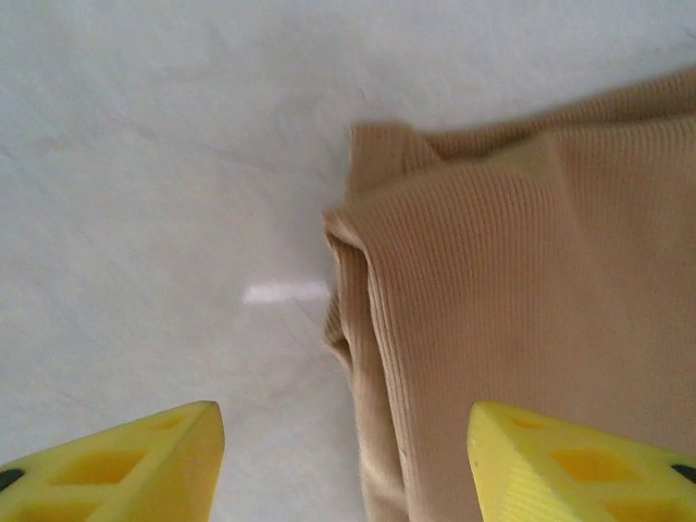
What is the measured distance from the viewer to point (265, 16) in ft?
0.367

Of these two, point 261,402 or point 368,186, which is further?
point 261,402

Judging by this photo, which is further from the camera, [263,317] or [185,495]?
[263,317]

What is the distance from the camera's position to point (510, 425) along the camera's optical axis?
2.99 inches

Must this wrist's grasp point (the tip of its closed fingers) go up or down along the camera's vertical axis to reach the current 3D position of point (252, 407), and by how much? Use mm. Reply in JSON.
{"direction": "down", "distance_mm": 21}

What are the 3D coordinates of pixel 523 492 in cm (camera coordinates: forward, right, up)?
(6.7, 2.9, -3.7)

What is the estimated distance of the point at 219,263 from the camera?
14.0 cm

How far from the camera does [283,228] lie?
13.6cm

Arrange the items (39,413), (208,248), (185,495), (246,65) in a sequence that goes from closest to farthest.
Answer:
1. (185,495)
2. (246,65)
3. (208,248)
4. (39,413)

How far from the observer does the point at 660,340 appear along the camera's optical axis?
0.157 m

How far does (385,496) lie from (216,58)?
15.2 cm

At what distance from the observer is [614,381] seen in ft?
0.520

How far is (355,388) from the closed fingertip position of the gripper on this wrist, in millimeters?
47

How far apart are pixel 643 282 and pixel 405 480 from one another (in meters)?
0.107

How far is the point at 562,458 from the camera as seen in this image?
6.9 cm

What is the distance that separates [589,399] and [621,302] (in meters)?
0.038

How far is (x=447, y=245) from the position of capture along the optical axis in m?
0.119

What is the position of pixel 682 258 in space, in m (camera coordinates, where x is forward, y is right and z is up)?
(0.145, 0.117, 0.001)

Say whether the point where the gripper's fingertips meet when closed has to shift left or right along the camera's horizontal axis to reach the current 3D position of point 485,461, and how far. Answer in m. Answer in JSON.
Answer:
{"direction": "right", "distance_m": 0.027}

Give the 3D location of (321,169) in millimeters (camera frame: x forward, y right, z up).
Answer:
(129, -6, 28)

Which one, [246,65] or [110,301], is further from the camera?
[110,301]

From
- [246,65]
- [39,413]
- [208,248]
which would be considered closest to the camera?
[246,65]

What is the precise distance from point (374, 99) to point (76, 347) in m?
0.131

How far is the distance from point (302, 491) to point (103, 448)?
138 millimetres

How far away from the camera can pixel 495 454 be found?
78mm

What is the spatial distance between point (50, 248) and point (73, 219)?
13 millimetres

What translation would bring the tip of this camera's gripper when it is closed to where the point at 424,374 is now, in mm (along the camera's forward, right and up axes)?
(34, 24, 2)
